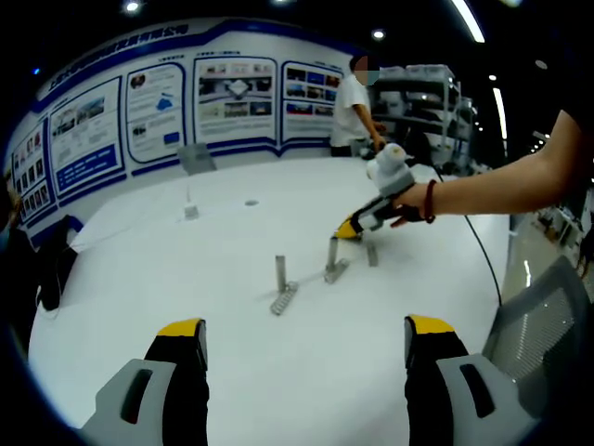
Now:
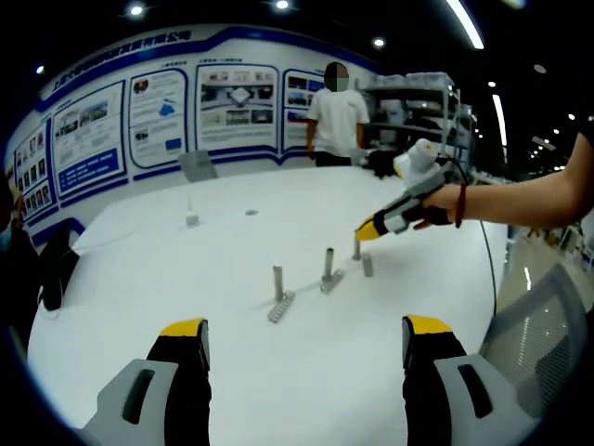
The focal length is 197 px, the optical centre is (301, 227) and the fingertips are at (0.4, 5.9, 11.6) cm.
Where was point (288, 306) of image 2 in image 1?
[291, 298]
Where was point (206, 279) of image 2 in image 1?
[206, 272]
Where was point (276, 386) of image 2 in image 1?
[279, 381]
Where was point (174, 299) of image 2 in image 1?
[173, 295]
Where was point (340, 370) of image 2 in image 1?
[344, 364]
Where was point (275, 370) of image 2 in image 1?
[278, 365]
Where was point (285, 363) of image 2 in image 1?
[288, 358]
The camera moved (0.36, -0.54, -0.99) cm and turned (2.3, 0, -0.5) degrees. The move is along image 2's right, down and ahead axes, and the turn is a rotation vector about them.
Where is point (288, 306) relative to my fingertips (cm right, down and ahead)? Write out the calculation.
In image 1: (291, 298)
Lens distortion: small
With the camera's turn undone = (291, 298) rotated by (-2.3, 0, 0.5) degrees = (290, 307)
Disparity in x = 290 - 288 = 2 px, too small to triangulate
Estimated depth ~ 26.0 cm
Right of the camera ~ -1.9 cm
Down from the camera ~ 11.1 cm
From the fingertips = (right, down, depth) - fingertips = (-1.9, 11.1, 26.0) - (0.4, 5.9, 11.6) = (-2.3, 5.2, 14.4) cm
Between the fingers? no
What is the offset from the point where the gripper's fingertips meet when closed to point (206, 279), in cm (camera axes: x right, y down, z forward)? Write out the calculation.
In image 1: (206, 272)
Lens distortion: too large to triangulate
Estimated depth ~ 29.9 cm
Right of the camera ~ -16.2 cm
Down from the camera ~ 8.8 cm
From the fingertips = (right, down, depth) - fingertips = (-16.2, 8.8, 29.9) - (0.4, 5.9, 11.6) = (-16.6, 2.9, 18.3) cm
Between the fingers? no
